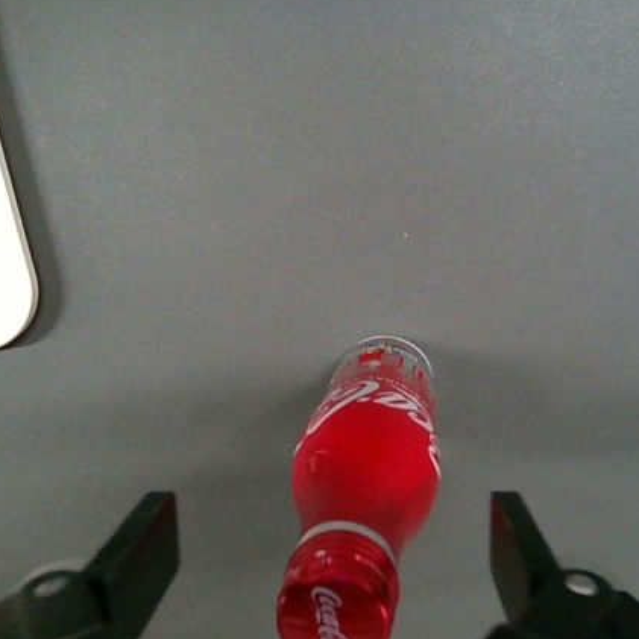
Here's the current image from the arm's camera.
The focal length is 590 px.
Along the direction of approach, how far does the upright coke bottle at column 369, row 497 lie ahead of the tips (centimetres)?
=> 1.2
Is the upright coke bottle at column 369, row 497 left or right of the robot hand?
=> right
